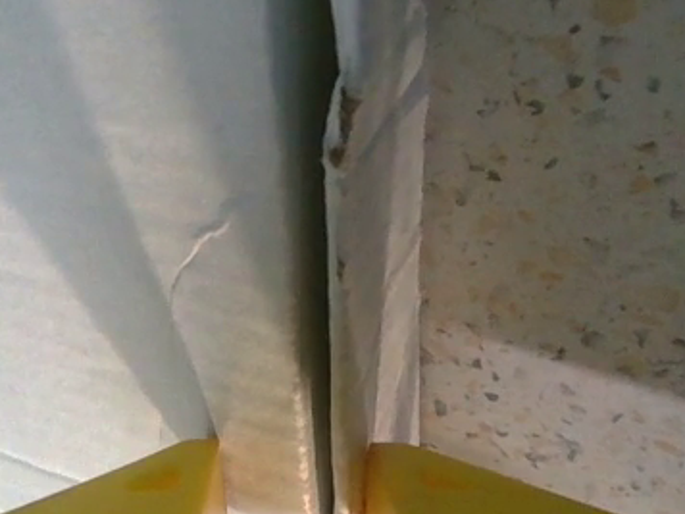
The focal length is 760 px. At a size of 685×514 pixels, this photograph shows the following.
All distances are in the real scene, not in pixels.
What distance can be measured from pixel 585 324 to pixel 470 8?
4.3cm

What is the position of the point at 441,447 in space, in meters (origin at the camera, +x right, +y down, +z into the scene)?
(0.015, 0.030, 0.122)

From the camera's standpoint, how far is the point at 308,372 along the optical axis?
8.7 cm

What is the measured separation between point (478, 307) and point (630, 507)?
3.7cm

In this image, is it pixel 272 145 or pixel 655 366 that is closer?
pixel 272 145

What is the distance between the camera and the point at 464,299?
0.346 ft

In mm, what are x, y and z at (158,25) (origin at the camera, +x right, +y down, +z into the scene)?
(-18, -22, 70)

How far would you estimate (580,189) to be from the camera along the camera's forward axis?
0.297 ft

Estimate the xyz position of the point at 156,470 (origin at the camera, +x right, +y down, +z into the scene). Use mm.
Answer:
(-20, 23, 83)

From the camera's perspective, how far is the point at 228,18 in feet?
0.221

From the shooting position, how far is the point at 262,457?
0.316ft

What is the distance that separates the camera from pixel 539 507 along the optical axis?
7.5 cm

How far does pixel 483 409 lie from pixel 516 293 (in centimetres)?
2.1

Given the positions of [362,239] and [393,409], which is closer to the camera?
[362,239]

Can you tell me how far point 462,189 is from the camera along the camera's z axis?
0.097 metres

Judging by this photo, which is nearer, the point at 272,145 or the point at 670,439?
the point at 272,145

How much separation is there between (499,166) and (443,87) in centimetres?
1.2

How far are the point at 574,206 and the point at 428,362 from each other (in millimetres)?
34

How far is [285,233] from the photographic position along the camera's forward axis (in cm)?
7.8

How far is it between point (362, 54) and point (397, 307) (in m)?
0.037

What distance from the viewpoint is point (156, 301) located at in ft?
0.301
